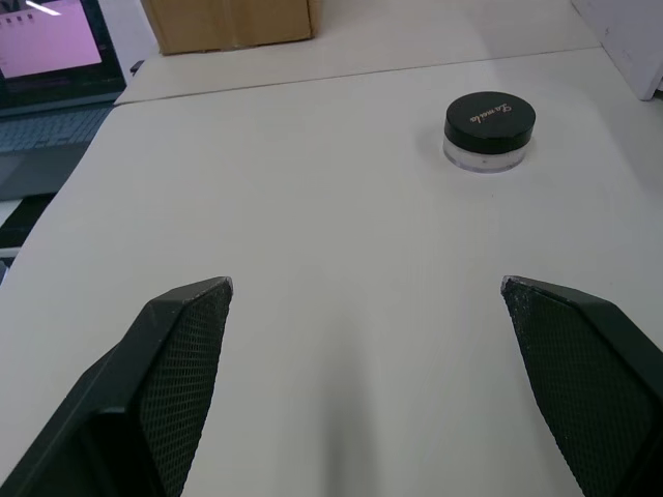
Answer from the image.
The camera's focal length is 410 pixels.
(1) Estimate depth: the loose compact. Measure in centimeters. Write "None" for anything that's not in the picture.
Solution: The camera is separated from the loose compact by 23.7 cm.
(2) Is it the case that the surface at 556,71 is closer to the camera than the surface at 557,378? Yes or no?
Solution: No
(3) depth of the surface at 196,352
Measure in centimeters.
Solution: The distance between the camera and the surface at 196,352 comes out to 7.6 cm.
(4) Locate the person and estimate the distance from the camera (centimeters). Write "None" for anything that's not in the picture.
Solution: None
